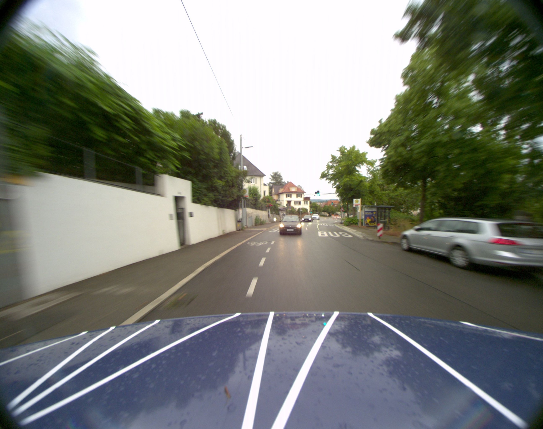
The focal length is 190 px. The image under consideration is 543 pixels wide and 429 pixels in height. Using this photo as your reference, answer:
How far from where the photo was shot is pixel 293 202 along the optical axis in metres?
71.9

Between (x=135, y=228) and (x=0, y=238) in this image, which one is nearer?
(x=0, y=238)

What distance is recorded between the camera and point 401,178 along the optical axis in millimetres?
12468

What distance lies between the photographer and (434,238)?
20.9 ft

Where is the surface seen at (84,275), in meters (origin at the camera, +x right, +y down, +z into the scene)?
(-4.16, 1.29, 4.22)

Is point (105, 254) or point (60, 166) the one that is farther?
point (60, 166)

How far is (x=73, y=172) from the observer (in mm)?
5903

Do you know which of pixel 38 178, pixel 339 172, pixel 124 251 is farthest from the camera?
pixel 339 172

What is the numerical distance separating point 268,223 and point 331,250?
21205 millimetres

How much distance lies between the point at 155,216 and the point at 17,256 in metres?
3.66

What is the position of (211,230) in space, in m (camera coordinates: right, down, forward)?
(-3.73, 0.84, 11.64)

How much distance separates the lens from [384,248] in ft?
35.6

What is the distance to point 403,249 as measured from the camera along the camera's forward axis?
800cm

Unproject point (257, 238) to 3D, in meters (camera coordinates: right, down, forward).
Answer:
(-1.00, 1.47, 12.74)

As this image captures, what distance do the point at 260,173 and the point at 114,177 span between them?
3958 centimetres

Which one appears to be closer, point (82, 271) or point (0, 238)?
point (0, 238)

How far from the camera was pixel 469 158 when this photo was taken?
8.07 m

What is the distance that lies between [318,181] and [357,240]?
17.4m

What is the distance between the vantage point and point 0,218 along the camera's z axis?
3.03 metres

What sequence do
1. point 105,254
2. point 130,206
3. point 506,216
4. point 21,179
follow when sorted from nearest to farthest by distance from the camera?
point 21,179
point 105,254
point 130,206
point 506,216

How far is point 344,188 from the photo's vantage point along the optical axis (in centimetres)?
2666

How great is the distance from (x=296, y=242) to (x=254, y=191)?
44.4ft

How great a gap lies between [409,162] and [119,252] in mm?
14862
